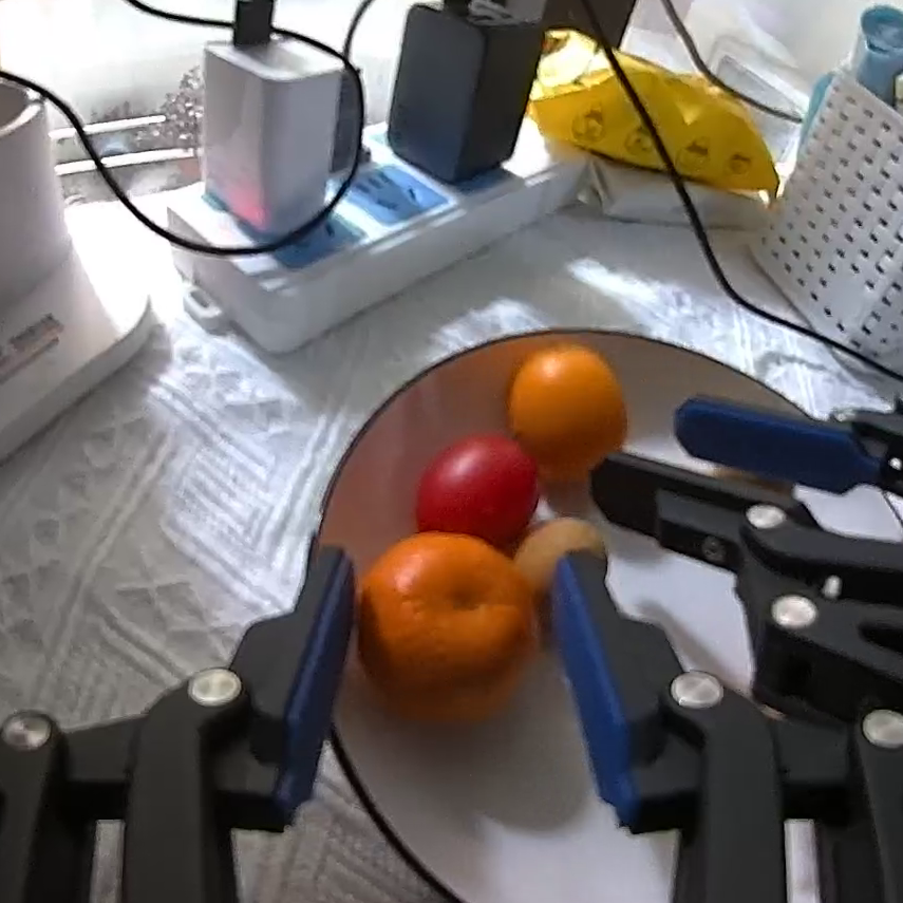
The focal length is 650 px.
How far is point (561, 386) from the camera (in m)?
0.17
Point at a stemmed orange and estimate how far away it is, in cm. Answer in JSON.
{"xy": [446, 624], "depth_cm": 11.7}
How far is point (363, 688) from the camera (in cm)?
12.1
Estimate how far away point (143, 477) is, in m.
0.16
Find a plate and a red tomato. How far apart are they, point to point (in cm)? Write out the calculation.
Plate: pixel (507, 825), depth ≈ 11.6 cm
Red tomato: pixel (477, 489), depth ≈ 14.6 cm
Difference in the image plane ≈ 7.0 cm
Depth difference = 14.6 − 11.6 = 3.0 cm
Total distance = √(difference in the image plane² + depth difference²) = √(7.0² + 3.0²) = 7.6 cm
